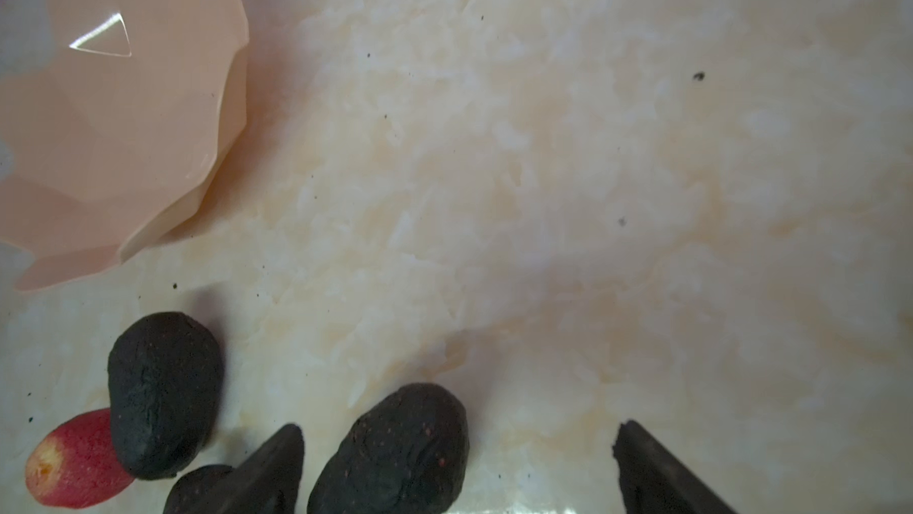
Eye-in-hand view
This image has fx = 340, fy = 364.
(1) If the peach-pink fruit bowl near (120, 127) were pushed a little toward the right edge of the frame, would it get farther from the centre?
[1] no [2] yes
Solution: 1
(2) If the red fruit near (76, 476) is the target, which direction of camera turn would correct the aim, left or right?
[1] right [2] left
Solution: 2
